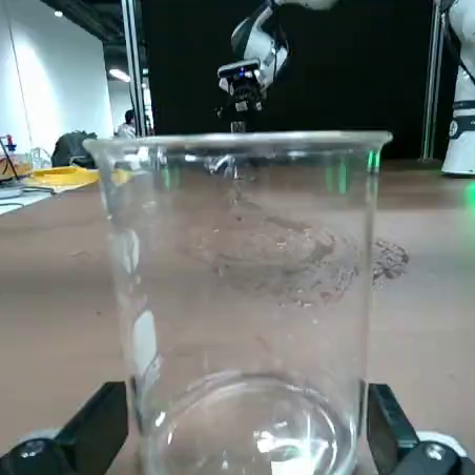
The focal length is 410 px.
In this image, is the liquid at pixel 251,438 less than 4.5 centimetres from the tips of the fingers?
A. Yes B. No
A
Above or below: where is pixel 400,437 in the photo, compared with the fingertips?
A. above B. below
B
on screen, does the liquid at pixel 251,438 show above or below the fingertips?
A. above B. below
B
